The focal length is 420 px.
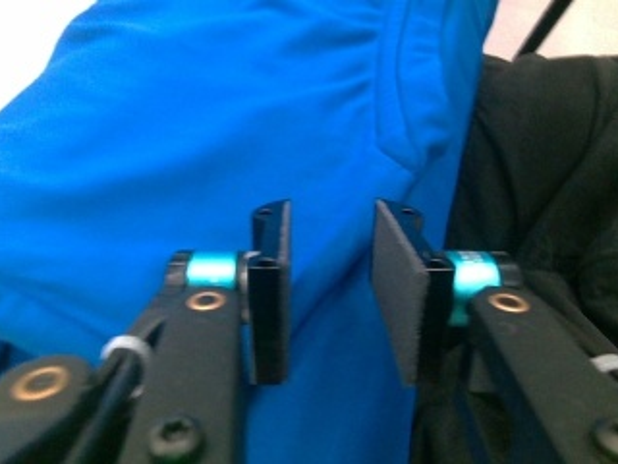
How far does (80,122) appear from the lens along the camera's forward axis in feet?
0.499

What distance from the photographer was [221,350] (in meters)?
0.061

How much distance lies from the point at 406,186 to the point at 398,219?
0.131ft

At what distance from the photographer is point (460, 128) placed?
16.2 centimetres

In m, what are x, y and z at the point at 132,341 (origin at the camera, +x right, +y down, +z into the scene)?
(-0.028, 0.017, 0.066)

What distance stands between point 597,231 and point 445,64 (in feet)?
0.525

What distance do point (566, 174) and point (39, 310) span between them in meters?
0.301

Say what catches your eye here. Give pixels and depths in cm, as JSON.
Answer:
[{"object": "blue cloth", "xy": [176, 145], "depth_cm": 14.9}]

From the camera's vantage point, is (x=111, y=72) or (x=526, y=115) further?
(x=526, y=115)

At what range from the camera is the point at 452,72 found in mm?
163

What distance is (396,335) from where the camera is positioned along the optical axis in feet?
0.311

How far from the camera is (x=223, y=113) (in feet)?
0.511

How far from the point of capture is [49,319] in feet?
0.395

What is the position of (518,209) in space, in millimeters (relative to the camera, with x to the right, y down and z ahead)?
(139, -15, 283)

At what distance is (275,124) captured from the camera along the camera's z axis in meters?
0.152

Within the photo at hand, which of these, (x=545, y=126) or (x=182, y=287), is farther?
(x=545, y=126)

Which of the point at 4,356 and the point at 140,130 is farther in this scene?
the point at 140,130

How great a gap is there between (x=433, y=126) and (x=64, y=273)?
127mm
